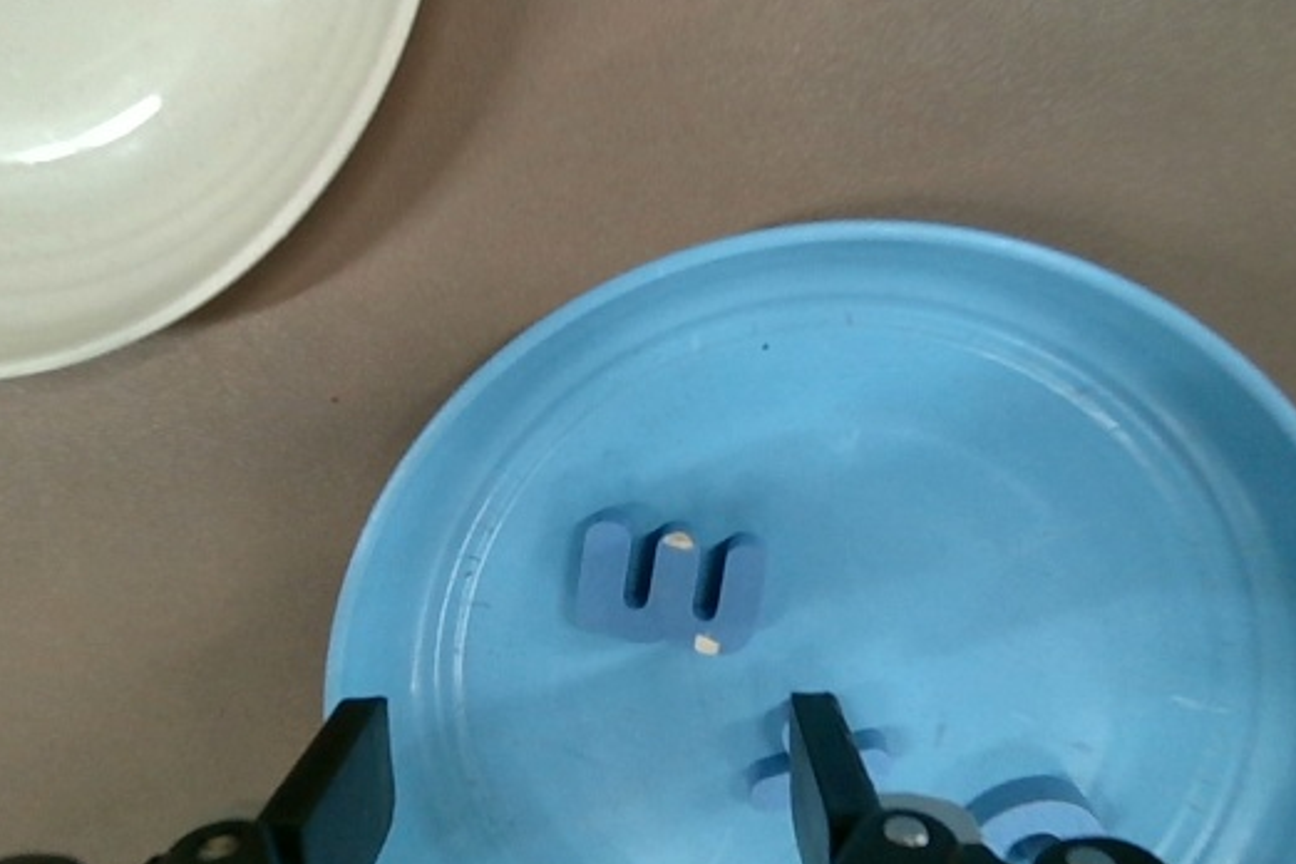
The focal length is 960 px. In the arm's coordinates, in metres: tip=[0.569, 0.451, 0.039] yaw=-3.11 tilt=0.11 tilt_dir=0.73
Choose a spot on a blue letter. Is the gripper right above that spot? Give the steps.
Blue letter: at (669, 579)
Spot straight below the gripper: (610, 642)
Error right in the image ~ 0.012 m
Error up in the image ~ 0.015 m
Image right, in the arm's axes = (cos(yaw), sin(yaw)) = (cos(-3.11), sin(-3.11)) = (-1.000, -0.032)
Image up, in the arm's axes = (-sin(yaw), cos(yaw)) = (0.032, -1.000)
Move = error right * image right + error up * image up = 0.012 * (-1.000, -0.032) + 0.015 * (0.032, -1.000) = (-0.012, -0.015) m
New position = tip + move = (0.569, 0.451) + (-0.012, -0.015) = (0.557, 0.436) m
Distance to move = sqrt((-0.012)**2 + (-0.015)**2) = 0.019 m
Lined up (within 0.02 m)? 0.019 < 0.02, so yes
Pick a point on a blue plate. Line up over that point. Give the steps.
Blue plate: at (1091, 455)
Spot straight below the gripper: (610, 642)
Error right in the image ~ 0.094 m
Error up in the image ~ 0.040 m
Image right, in the arm's axes = (cos(yaw), sin(yaw)) = (cos(-3.11), sin(-3.11)) = (-1.000, -0.032)
Image up, in the arm's axes = (-sin(yaw), cos(yaw)) = (0.032, -1.000)
Move = error right * image right + error up * image up = 0.094 * (-1.000, -0.032) + 0.040 * (0.032, -1.000) = (-0.093, -0.043) m
New position = tip + move = (0.569, 0.451) + (-0.093, -0.043) = (0.476, 0.408) m
Distance to move = sqrt((-0.093)**2 + (-0.043)**2) = 0.102 m
Lined up already (within 0.02 m)? 0.102 >= 0.02, so no
